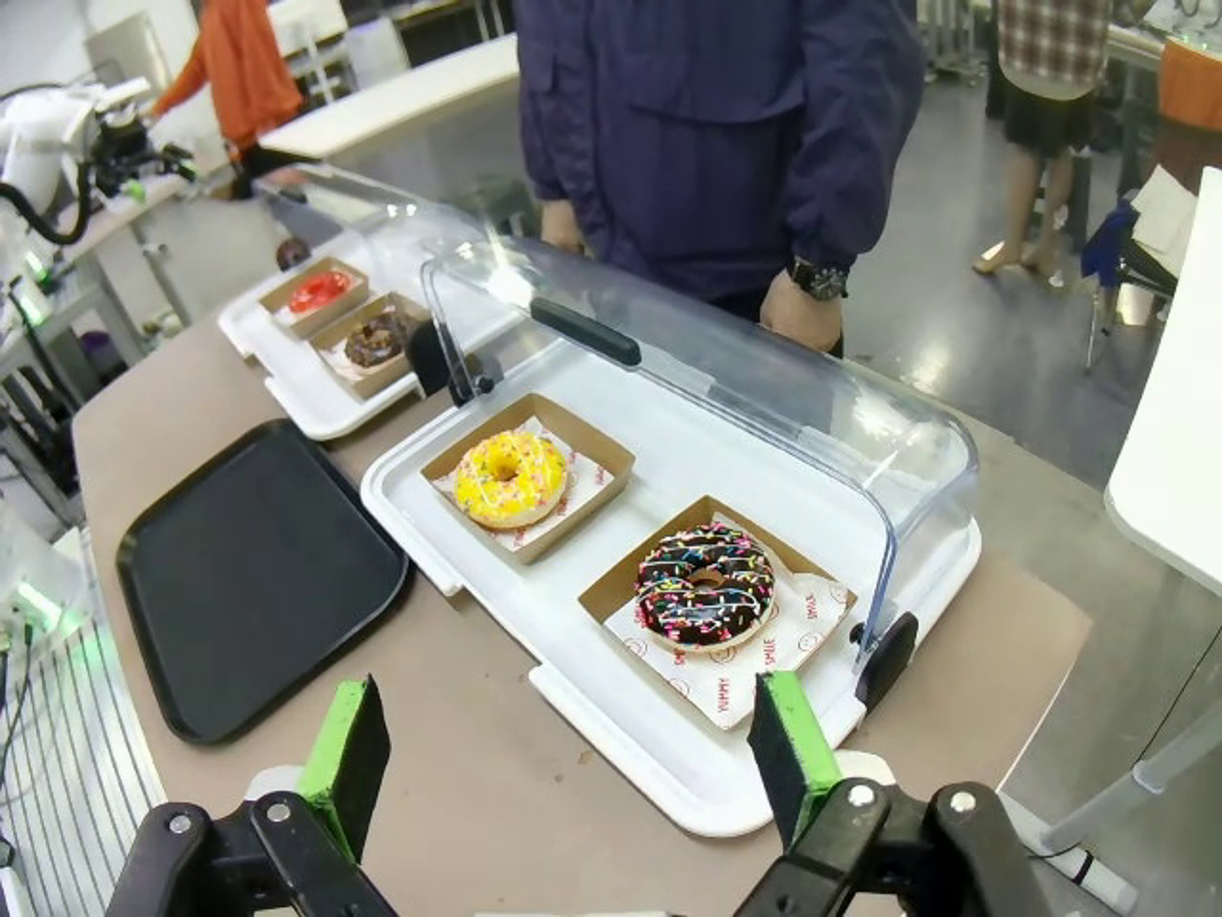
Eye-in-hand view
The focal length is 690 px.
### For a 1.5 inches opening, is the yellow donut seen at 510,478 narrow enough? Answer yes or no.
No.

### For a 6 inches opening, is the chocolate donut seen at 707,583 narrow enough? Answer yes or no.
Yes.

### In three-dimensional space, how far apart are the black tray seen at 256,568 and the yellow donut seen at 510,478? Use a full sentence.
The vector from the black tray seen at 256,568 to the yellow donut seen at 510,478 has a length of 10.2 inches.

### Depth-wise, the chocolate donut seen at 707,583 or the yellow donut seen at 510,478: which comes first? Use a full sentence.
Of the chocolate donut seen at 707,583 and the yellow donut seen at 510,478, the lower depth value goes to the chocolate donut.

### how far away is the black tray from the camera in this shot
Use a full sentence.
From the lens, the black tray is about 22.8 inches away.

